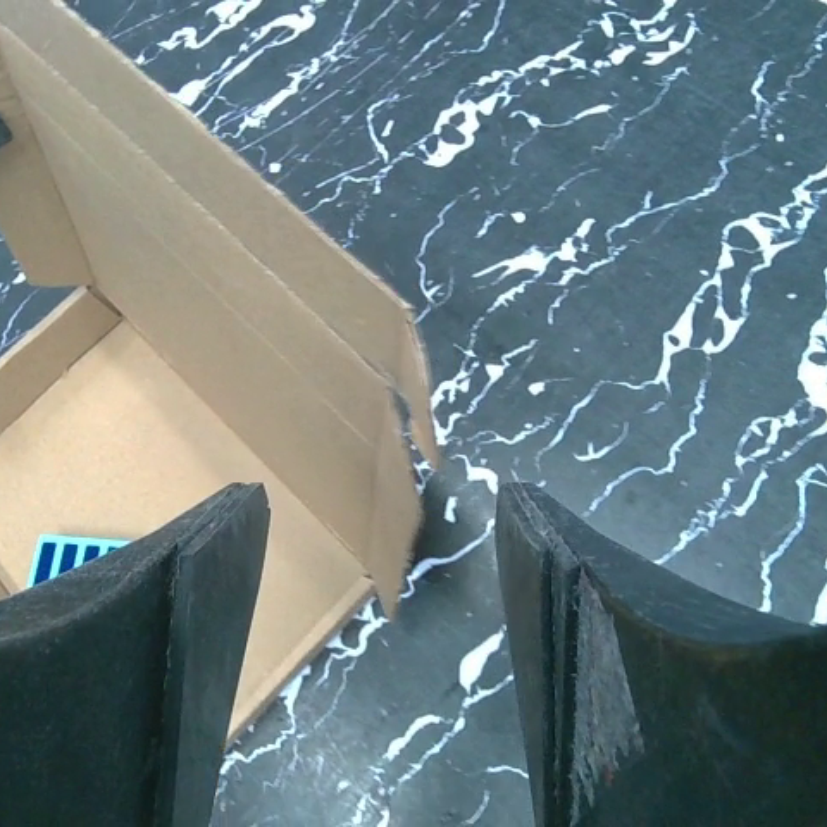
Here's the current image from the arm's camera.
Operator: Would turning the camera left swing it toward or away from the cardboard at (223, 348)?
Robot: toward
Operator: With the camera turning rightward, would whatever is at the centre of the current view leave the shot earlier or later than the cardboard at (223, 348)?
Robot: later
